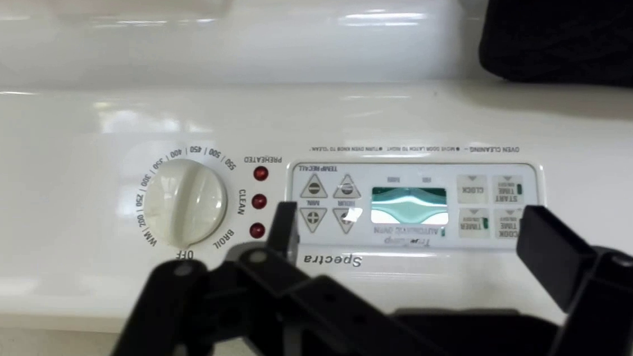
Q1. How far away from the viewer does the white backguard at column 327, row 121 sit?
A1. Roughly 0.261 meters

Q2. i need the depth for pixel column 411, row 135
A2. Roughly 0.252 meters

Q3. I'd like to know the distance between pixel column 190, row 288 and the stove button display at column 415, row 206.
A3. Roughly 0.168 meters

